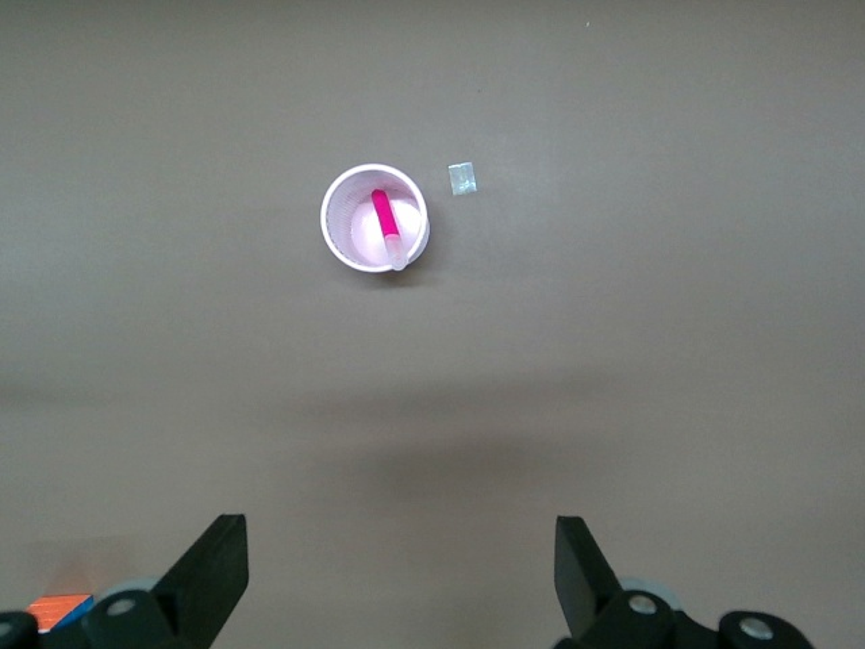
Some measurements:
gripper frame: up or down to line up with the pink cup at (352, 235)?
up
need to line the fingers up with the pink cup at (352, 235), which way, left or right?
left
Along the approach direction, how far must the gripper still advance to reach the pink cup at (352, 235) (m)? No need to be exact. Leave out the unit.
0.36
